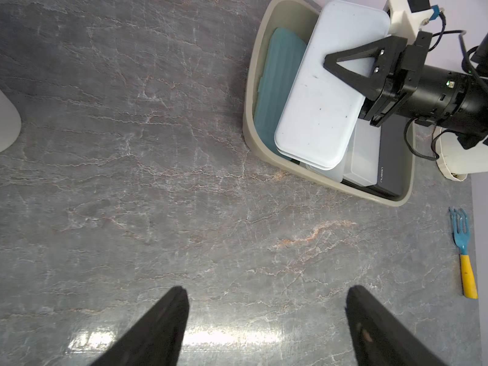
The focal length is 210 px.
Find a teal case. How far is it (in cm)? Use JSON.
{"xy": [279, 79], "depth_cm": 33.1}
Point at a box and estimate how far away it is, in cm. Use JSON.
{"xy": [249, 127], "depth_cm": 25.3}
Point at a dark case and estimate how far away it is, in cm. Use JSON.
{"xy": [390, 170], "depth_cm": 37.7}
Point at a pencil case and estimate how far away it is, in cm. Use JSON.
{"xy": [317, 105], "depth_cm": 25.3}
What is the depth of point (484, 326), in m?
0.559
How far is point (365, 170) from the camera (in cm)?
34.2
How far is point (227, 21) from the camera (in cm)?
33.2
